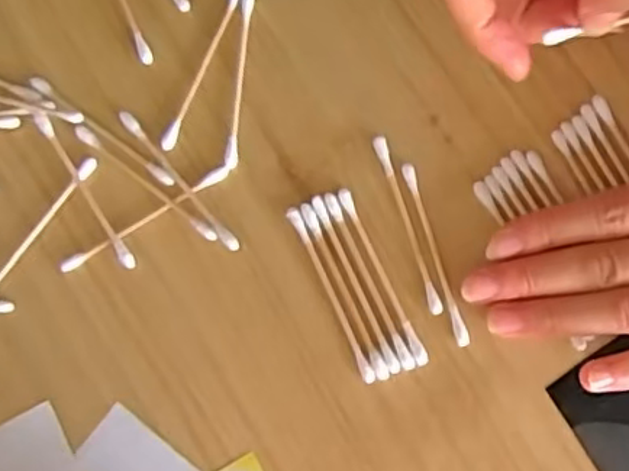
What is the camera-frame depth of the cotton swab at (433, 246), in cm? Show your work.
Edge pixels: (403, 164), (463, 348)
Physical size parallel to the image plane ≈ 7.2 cm
Size in the image = √((463 - 403)² + (348 - 164)²) = 194 px
Focal length ≈ 830 px
Distance = focal length · physical size / size in the image = 830 · 7.2 / 194 = 30.8 cm
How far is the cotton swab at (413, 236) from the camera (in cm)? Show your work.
Edge pixels: (377, 136), (440, 316)
Physical size parallel to the image plane ≈ 7.1 cm
Size in the image = √((440 - 377)² + (316 - 136)²) = 191 px
Distance = focal length · physical size / size in the image = 830 · 7.1 / 191 = 30.9 cm
